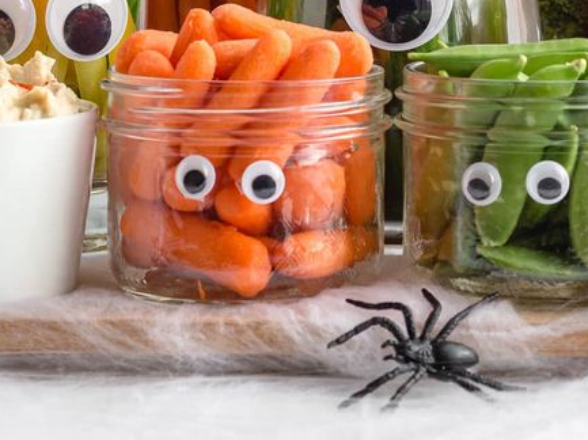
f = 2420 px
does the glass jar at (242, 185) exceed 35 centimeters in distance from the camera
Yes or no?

Yes

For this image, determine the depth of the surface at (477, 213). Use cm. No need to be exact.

About 80 centimeters

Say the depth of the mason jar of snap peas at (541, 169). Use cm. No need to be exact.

About 79 centimeters

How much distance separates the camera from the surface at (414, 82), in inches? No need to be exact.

About 32 inches

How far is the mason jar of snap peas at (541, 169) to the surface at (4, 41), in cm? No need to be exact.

About 22 centimeters

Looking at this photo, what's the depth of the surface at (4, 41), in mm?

About 894 millimeters

